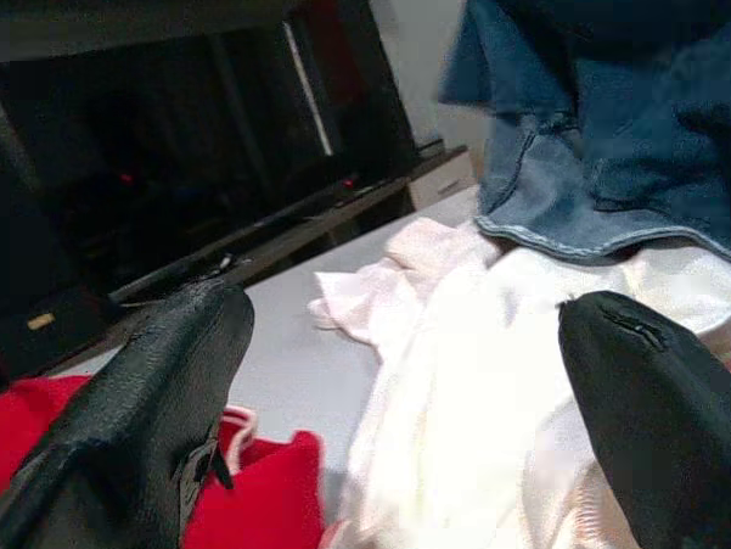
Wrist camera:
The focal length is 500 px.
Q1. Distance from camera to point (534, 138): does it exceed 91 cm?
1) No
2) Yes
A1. 1) No

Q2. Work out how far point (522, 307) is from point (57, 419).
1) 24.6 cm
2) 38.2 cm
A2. 1) 24.6 cm

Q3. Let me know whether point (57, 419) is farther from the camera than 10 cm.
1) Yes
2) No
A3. 2) No

